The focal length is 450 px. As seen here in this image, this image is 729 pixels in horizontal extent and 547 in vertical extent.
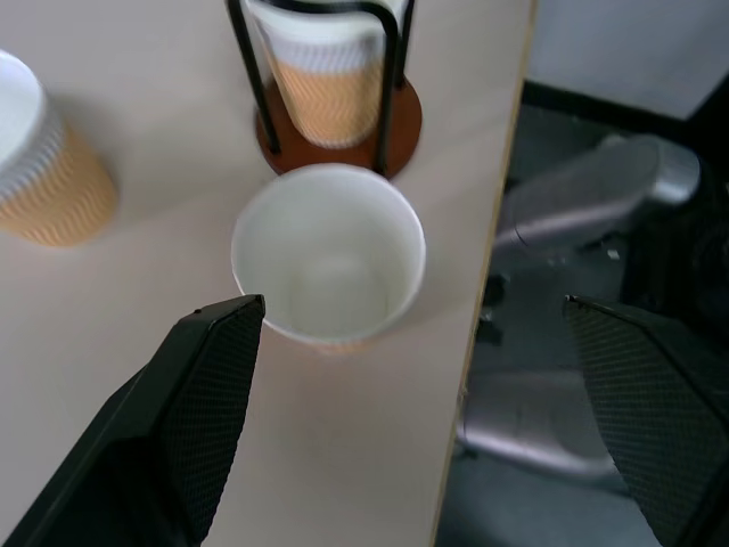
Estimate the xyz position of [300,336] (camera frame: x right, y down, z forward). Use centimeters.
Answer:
(-2.4, 2.3, 17.1)

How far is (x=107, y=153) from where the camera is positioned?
0.935 feet

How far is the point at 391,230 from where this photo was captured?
0.210m

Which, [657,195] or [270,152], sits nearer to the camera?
[270,152]

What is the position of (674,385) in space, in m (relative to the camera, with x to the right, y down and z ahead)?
(0.048, 0.017, 0.068)

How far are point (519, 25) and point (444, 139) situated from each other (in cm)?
11.5

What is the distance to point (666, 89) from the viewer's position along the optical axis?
0.940 metres

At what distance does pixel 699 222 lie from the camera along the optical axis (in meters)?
0.342

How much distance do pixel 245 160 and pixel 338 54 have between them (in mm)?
113

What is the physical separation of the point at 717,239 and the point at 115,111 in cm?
42.7

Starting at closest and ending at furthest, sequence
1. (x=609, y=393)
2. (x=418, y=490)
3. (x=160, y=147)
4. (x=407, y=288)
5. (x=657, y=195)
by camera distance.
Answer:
(x=609, y=393) < (x=407, y=288) < (x=418, y=490) < (x=160, y=147) < (x=657, y=195)

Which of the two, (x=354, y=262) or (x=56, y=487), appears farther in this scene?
(x=354, y=262)

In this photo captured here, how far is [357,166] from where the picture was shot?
27.4cm

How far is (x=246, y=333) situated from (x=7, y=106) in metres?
0.210

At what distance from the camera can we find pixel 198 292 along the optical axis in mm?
257

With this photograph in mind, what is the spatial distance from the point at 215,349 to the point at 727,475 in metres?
0.076

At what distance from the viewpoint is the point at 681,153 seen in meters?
0.358

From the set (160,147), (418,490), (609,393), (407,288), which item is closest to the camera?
(609,393)

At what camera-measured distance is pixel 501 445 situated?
0.404 metres

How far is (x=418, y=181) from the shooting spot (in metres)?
0.284

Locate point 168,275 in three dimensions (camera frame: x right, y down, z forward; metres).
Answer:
(-0.114, -0.001, 0.261)

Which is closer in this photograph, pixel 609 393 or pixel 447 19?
pixel 609 393

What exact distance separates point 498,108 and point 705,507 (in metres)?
0.283
